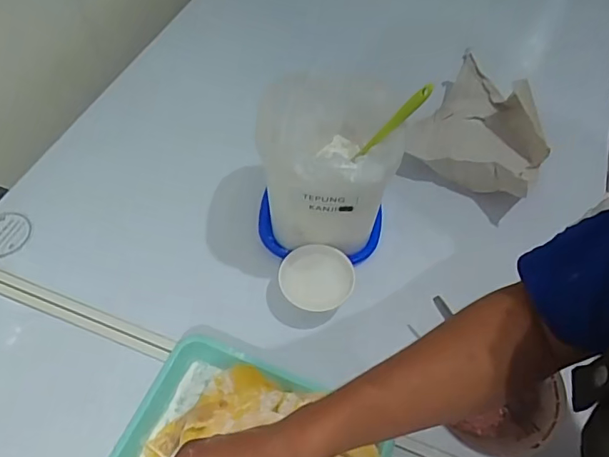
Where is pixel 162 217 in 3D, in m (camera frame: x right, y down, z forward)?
(-0.218, -0.017, 0.773)

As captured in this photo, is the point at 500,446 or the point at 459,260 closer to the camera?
the point at 500,446

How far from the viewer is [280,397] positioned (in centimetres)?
55.0

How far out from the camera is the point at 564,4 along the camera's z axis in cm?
105.7

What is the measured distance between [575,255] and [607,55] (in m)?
0.971

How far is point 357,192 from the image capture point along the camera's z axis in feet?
1.723

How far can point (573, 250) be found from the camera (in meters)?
0.391

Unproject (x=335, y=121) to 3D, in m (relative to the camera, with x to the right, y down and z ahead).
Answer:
(0.039, -0.131, 0.619)

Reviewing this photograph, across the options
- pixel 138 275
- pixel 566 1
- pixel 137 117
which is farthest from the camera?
pixel 566 1

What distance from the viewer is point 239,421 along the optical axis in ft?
1.725

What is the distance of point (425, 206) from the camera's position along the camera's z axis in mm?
734

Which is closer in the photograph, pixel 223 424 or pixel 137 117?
pixel 223 424

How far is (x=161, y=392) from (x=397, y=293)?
1.017 ft

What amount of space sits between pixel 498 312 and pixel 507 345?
0.099ft

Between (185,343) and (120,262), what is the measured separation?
22.0cm

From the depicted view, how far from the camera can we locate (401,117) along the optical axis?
54.5 centimetres

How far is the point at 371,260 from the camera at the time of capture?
0.671 meters

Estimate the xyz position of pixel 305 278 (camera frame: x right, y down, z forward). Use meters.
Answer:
(0.001, 0.064, 0.649)

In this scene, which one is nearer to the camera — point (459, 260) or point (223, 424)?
point (223, 424)

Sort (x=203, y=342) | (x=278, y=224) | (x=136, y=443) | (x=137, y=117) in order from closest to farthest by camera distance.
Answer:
(x=136, y=443) → (x=203, y=342) → (x=278, y=224) → (x=137, y=117)

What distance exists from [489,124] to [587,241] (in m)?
0.490

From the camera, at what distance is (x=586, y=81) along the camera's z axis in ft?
3.741

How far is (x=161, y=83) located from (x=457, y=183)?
49.4 centimetres
